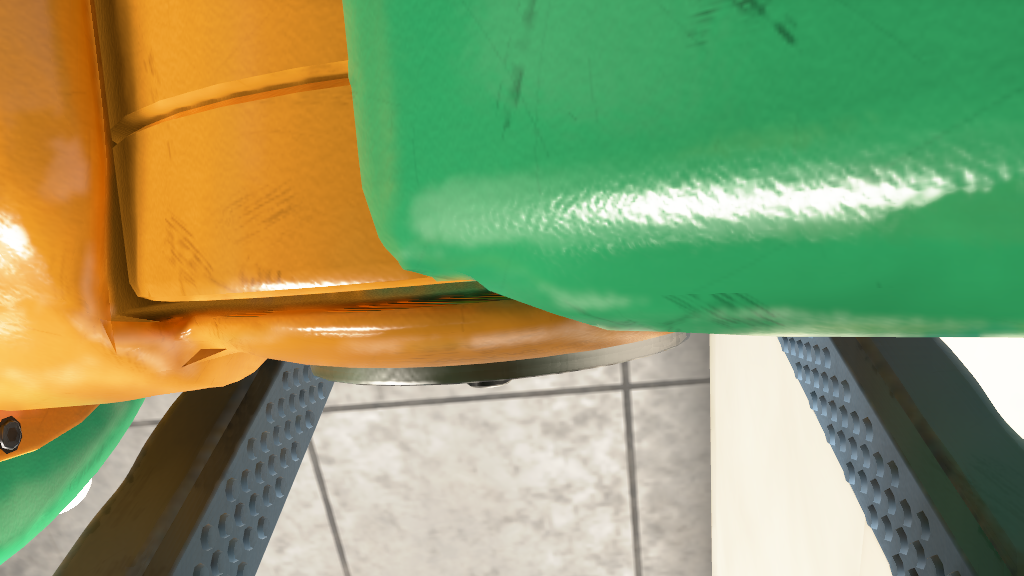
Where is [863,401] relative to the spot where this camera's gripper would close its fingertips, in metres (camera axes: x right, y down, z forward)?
(0.037, 0.020, -0.065)

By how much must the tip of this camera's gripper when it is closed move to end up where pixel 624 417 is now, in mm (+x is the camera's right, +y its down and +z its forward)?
(199, 243, 1326)

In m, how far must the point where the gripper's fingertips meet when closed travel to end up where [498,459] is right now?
1.42

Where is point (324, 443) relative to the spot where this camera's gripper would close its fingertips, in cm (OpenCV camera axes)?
(-36.4, 30.1, 138.1)

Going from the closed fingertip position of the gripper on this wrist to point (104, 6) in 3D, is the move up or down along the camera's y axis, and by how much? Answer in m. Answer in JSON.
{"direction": "up", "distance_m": 0.018}

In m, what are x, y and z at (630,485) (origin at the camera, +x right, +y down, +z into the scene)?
(0.228, 0.379, 1.566)

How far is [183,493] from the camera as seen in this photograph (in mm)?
100

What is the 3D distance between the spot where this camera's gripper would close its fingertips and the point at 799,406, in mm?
732

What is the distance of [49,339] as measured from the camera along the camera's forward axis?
0.07 metres

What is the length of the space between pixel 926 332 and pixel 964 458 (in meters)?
0.06

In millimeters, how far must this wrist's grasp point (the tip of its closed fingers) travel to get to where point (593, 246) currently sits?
123

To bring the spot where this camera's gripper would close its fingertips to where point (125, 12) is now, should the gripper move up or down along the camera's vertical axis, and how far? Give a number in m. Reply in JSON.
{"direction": "up", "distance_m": 0.017}

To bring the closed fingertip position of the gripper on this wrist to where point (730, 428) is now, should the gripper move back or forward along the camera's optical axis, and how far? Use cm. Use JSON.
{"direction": "forward", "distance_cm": 110.5}

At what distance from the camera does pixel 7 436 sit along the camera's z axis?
94 mm

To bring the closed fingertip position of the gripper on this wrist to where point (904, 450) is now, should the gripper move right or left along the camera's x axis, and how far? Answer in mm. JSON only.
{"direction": "right", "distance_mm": 37}

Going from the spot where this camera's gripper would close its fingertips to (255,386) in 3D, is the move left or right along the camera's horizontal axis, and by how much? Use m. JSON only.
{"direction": "left", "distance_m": 0.046}

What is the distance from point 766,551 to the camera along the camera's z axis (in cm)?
107.0

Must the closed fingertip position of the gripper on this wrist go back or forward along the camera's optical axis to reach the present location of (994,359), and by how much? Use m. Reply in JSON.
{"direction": "forward", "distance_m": 0.243}

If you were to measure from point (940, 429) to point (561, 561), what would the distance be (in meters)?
1.66
